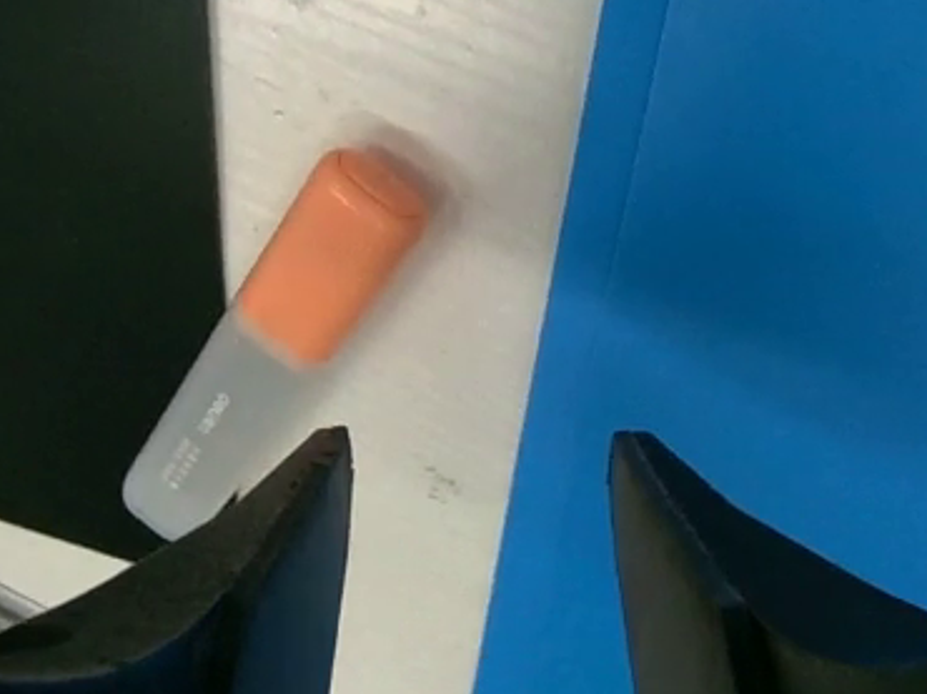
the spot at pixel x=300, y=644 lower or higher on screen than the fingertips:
lower
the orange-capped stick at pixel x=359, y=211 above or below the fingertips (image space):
above
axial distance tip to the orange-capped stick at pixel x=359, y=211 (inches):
2
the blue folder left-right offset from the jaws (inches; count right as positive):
3
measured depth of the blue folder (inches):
6
